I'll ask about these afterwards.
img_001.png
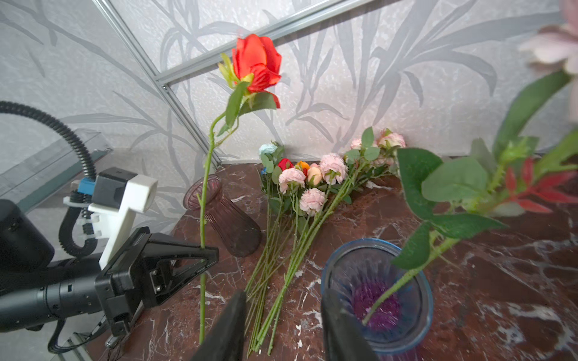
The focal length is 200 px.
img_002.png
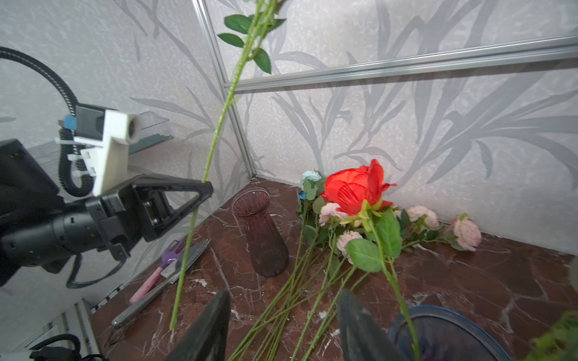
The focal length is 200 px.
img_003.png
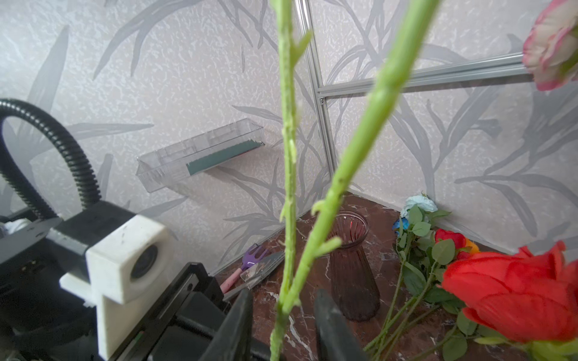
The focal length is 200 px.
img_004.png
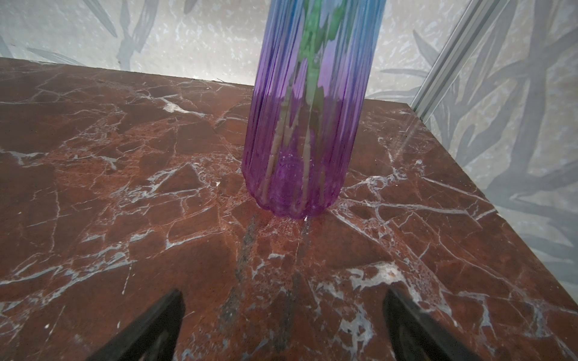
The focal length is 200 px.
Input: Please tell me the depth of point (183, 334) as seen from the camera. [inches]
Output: roughly 5.4 in
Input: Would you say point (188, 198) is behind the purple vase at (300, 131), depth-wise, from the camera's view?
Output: yes
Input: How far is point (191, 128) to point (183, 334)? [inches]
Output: roughly 9.0 in
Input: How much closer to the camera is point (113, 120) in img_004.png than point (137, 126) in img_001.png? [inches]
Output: 18.5 in
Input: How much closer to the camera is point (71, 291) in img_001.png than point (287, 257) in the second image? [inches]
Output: 13.7 in
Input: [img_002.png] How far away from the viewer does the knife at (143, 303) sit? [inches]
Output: roughly 21.1 in
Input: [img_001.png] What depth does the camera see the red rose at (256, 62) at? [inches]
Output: roughly 9.0 in
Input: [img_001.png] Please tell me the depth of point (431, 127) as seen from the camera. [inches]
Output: roughly 20.7 in
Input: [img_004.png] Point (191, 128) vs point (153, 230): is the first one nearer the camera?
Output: no
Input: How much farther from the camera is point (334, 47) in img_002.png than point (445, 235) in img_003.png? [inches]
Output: 3.8 in
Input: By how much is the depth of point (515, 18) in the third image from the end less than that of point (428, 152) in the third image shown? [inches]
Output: 8.2 in
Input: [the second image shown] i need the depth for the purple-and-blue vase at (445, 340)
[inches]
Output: roughly 8.3 in
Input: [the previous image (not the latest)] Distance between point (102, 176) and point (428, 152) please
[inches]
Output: roughly 35.3 in
